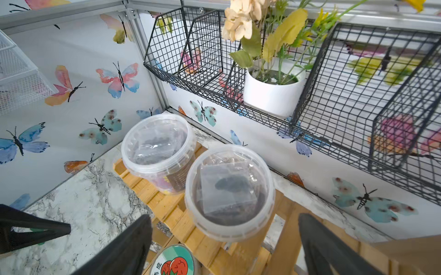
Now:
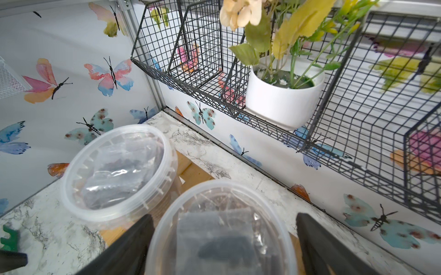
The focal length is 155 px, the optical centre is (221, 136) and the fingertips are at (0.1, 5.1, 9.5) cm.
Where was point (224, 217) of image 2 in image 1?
[230, 166]
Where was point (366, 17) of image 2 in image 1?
[333, 28]
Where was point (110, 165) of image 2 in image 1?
[149, 141]
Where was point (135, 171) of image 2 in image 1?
[169, 144]
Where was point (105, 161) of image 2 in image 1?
[145, 139]
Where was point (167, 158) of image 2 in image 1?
[190, 136]
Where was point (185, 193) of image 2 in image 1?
[203, 153]
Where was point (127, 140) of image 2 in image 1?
[158, 125]
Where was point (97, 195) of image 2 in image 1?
[145, 159]
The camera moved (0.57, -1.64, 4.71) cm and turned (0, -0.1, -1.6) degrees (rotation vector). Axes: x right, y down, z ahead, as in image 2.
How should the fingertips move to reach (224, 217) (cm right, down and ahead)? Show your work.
In image 1: (230, 166)
Lens distortion: small
Without the rotation = (230, 166) rotated by (0, 0.1, 1.6) degrees = (229, 166)
Shift in y = 166 − 217 = -51 px
Pixels from centre = 166 − 136 = 30 px
Depth = (focal length × move down − pixels from centre × move ahead) ÷ shift = (155 × (-1.64) − 30 × 4.71) ÷ (-51) = (-254.2 − 141.3) ÷ (-51) = -395.5 ÷ (-51) = 7.8 cm
Right of the camera ≈ 0.1 cm
Down from the camera ≈ 3.8 cm
From the fingertips = (right, down, depth) − fingertips = (0.1, 3.8, 7.8) − (0.1, 5.1, 9.5) = (0.0, -1.3, -1.7) cm
Between the fingers? no
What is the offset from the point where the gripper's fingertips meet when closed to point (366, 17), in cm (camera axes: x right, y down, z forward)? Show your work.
In image 1: (333, 28)
Lens distortion: small
Without the rotation = (333, 28) rotated by (0, 0.1, 1.6) degrees = (336, 31)
Shift in x = 336 − 366 = -30 px
Pixels from centre = 336 − 221 = 115 px
Depth = (focal length × move right − pixels from centre × move ahead) ÷ shift = (155 × 0.57 − 115 × 4.71) ÷ (-30) = (88.35 − 541.65) ÷ (-30) = -453.3 ÷ (-30) = 15.1 cm
Right of the camera ≈ 14.2 cm
Down from the camera ≈ -10.9 cm
From the fingertips = (right, down, depth) − fingertips = (14.2, -10.9, 15.1) − (0.1, 5.1, 9.5) = (14.1, -16.0, 5.6) cm
Between the fingers? no
